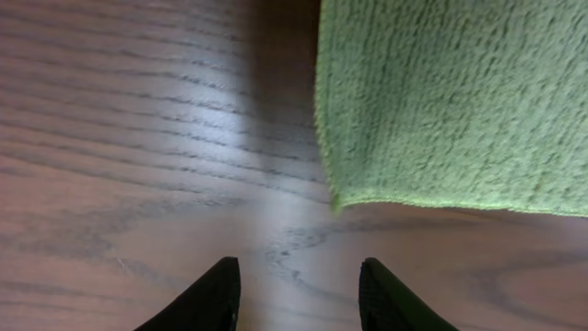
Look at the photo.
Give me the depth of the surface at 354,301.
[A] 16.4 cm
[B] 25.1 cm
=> [A]
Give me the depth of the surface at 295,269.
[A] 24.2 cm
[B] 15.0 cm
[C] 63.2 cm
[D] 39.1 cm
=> [B]
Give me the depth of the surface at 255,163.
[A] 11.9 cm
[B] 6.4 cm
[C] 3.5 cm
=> [A]
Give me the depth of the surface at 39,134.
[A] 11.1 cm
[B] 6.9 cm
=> [A]
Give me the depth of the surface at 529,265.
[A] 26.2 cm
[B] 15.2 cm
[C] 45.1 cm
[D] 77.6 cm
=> [B]
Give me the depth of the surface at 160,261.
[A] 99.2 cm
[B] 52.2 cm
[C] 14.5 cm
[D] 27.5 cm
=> [C]
